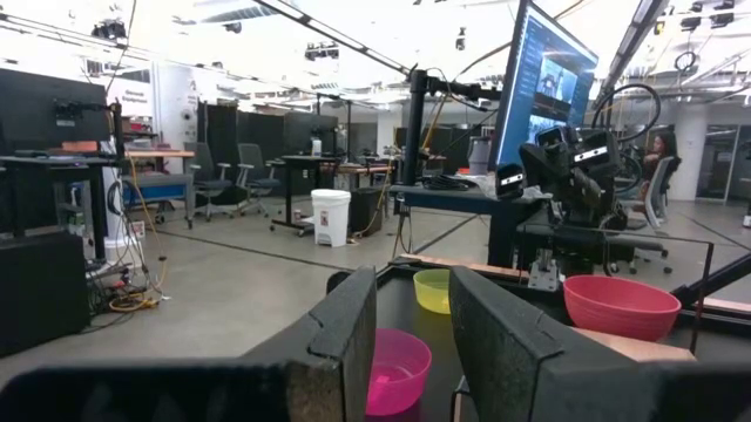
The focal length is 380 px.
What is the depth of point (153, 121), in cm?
514.8
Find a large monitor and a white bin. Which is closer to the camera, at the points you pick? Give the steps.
Large monitor: pixel (546, 82), depth ≈ 104.9 cm
White bin: pixel (331, 217), depth ≈ 412.2 cm
Comparison: 104.9 < 412.2
Answer: large monitor
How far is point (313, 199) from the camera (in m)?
4.111
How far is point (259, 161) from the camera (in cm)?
477.3
